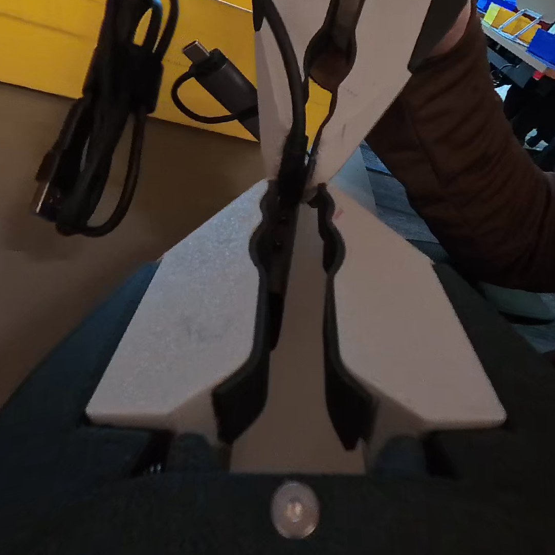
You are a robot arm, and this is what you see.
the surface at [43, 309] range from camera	0.191 metres.
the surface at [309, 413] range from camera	0.197 metres.
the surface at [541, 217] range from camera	0.352 metres.
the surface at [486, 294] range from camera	0.418 metres.
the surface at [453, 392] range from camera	0.069 metres.
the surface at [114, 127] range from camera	0.151 metres.
